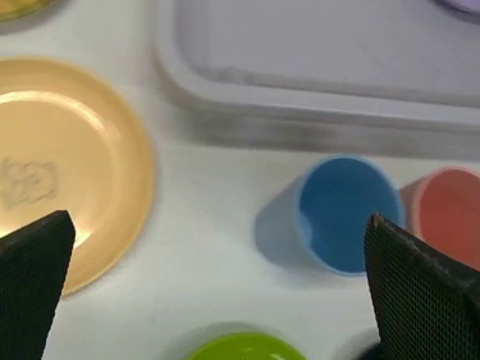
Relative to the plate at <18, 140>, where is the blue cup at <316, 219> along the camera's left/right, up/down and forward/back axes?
right by 257 mm / down by 71 mm / forward by 42 mm
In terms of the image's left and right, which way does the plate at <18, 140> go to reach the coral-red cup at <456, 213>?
right
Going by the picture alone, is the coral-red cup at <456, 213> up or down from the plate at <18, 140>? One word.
down
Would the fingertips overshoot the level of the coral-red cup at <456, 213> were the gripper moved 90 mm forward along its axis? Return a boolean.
false
